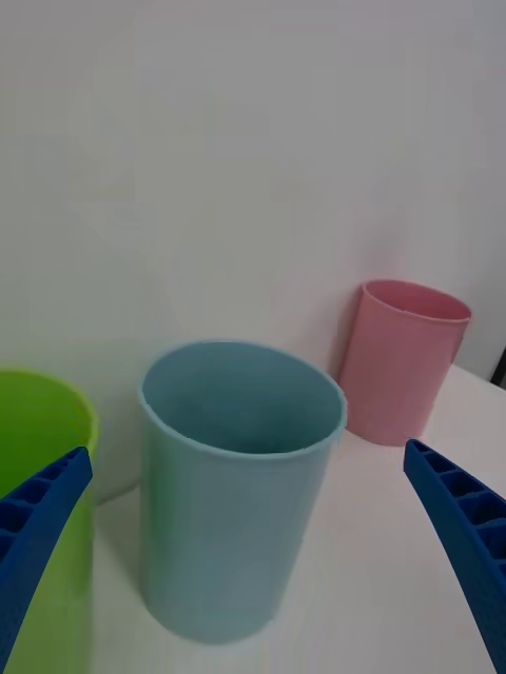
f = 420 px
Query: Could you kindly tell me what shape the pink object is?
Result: A roughly cylindrical, open-topped cup shape
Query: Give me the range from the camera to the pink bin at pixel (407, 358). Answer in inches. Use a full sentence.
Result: From the viewpoint of this photo, the pink bin at pixel (407, 358) is 23.0 inches away.
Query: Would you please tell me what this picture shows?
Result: Three open containers in green, light blue and pink stand on a white surface by a pale wall, with blue gripper fingers at the sides.
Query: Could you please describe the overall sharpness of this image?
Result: Somewhat soft and slightly blurry
